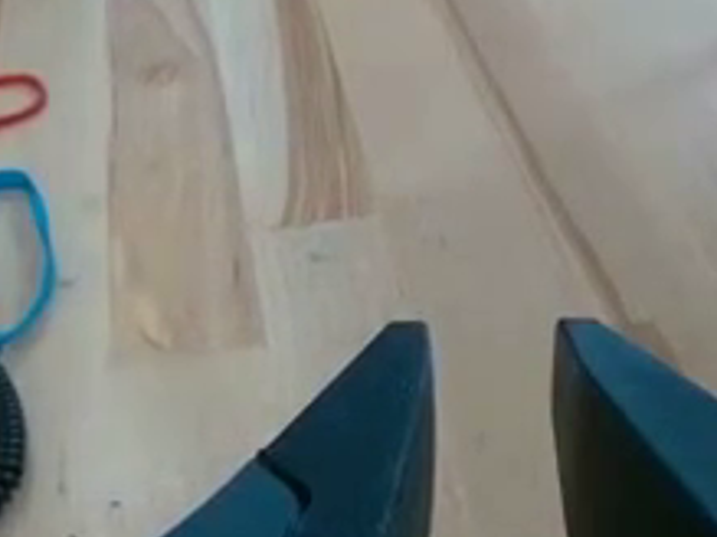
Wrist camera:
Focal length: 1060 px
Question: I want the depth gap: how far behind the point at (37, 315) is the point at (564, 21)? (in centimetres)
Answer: Roughly 10.7 centimeters.

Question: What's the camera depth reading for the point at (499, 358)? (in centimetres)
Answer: Roughly 29.9 centimeters.

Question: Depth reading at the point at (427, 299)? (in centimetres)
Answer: Roughly 31.6 centimeters.

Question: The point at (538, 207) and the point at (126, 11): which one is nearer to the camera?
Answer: The point at (538, 207).

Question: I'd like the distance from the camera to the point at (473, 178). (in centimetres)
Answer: Roughly 35.5 centimeters.

